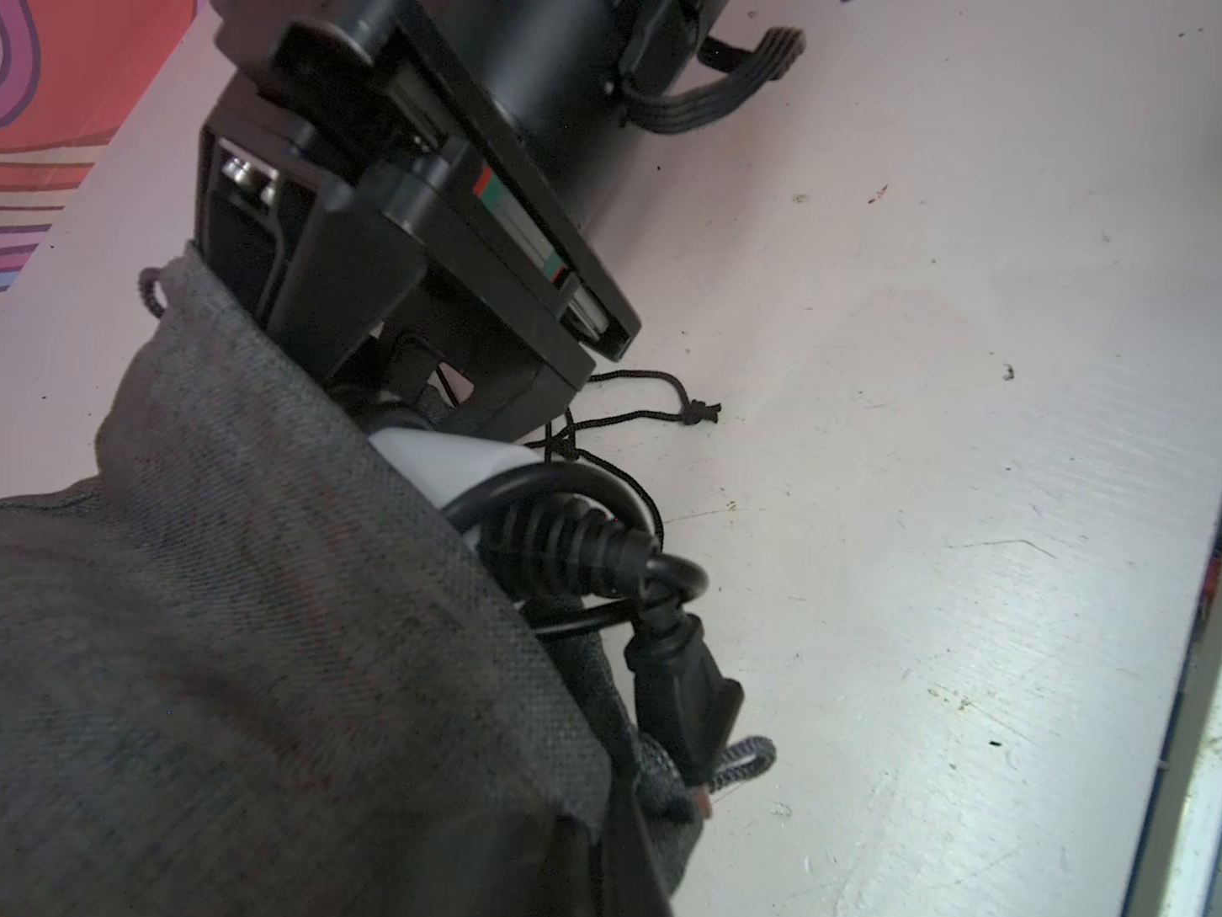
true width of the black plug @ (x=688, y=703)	2 cm.
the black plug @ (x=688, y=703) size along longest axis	3 cm.
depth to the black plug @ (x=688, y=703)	10 cm.
